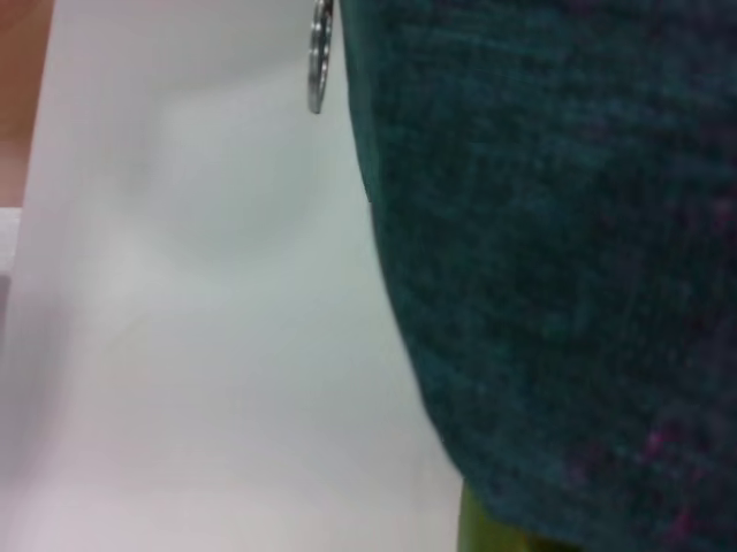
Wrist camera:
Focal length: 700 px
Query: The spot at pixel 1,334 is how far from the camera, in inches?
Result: ~9.1 inches.
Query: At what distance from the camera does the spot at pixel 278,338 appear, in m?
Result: ~0.226 metres.
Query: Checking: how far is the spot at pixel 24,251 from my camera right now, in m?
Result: ~0.236 metres.
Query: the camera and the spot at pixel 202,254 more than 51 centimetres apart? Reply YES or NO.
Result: NO.
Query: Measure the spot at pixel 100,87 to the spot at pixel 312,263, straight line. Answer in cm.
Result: ~9.9 centimetres.
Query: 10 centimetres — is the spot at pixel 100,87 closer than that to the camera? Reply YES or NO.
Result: NO.
